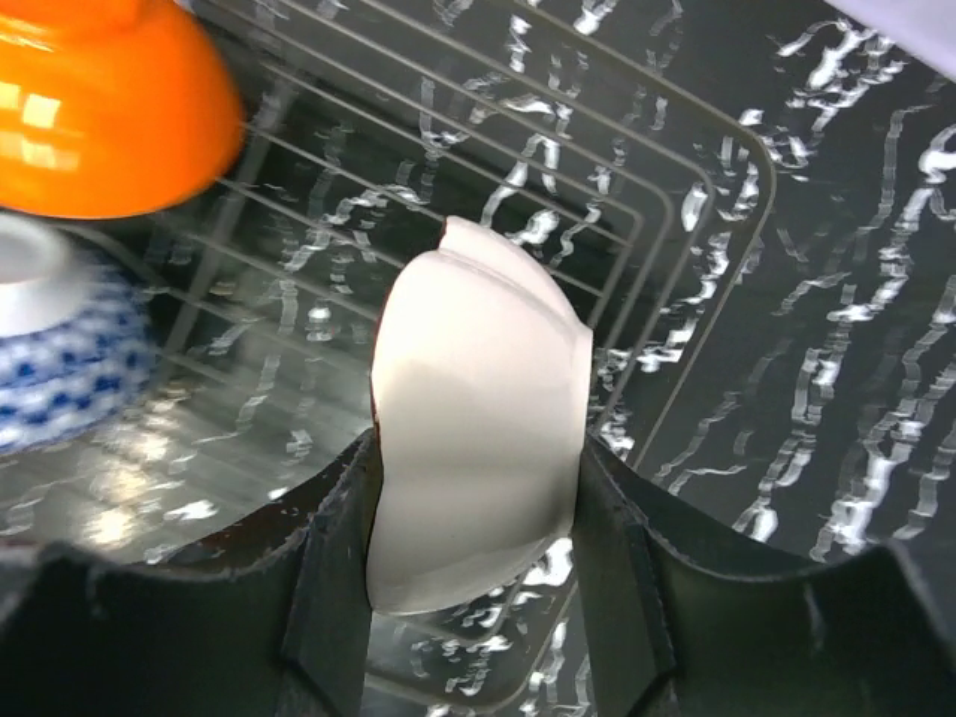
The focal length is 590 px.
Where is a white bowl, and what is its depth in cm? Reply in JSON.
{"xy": [483, 347], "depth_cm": 12.1}
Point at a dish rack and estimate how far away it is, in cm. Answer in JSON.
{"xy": [399, 115], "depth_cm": 31.4}
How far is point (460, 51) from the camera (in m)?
0.312
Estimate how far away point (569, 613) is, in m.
0.352
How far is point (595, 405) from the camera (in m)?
0.339
